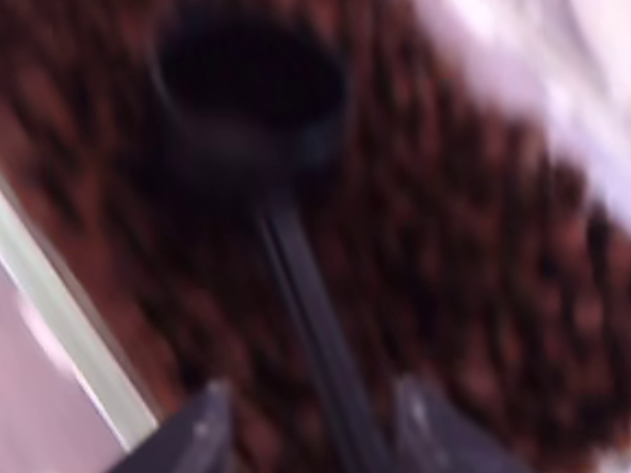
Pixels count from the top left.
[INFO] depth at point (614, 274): 8in.
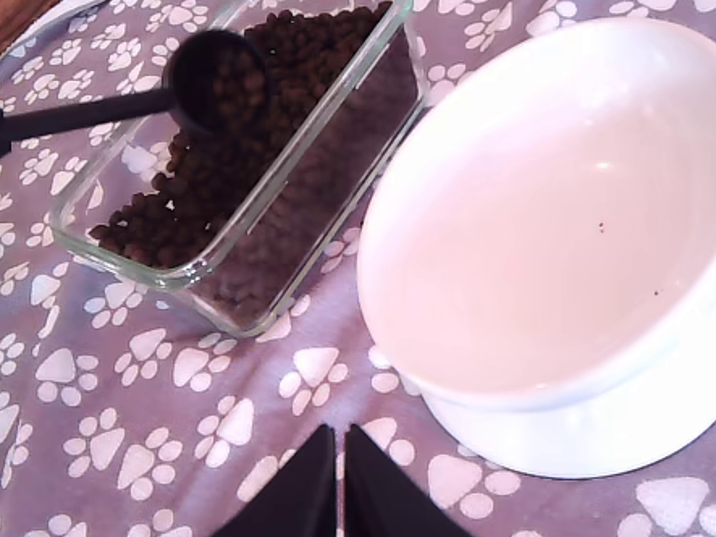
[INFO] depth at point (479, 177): 11in.
